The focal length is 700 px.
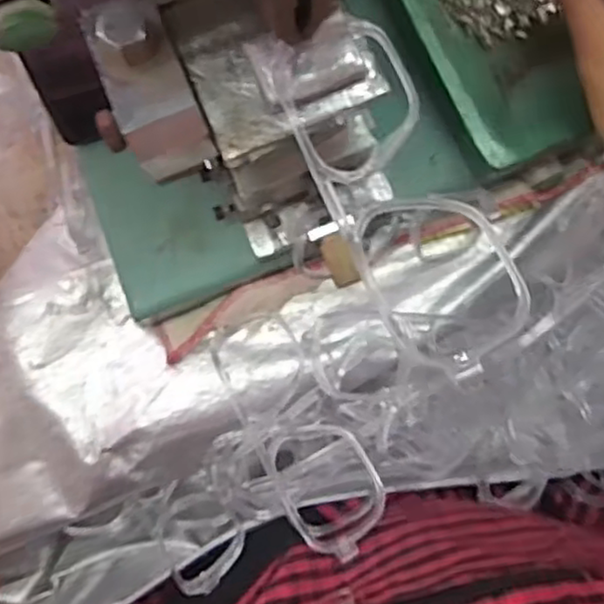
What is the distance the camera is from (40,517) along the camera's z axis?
44.4 centimetres

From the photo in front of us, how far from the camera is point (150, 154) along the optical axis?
0.878 feet

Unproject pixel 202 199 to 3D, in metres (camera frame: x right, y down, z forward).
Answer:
(-0.059, -0.065, 0.410)

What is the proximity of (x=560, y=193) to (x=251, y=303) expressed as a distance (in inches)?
8.32

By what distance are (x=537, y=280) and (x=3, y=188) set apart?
0.356m

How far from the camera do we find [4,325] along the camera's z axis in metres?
0.440

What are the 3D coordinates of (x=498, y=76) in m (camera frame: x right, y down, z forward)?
(0.120, -0.140, 0.406)

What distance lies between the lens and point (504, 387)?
1.563 feet

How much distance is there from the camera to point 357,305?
45.6 cm

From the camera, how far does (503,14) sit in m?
0.405

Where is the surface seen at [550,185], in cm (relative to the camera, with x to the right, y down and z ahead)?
(16.0, -7.9, 44.6)

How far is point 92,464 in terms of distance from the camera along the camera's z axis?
1.453 feet

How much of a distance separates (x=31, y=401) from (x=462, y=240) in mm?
285

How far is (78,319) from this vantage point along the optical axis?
0.446 metres

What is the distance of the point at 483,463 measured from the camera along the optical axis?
46.4 centimetres

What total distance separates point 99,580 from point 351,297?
25.1 cm
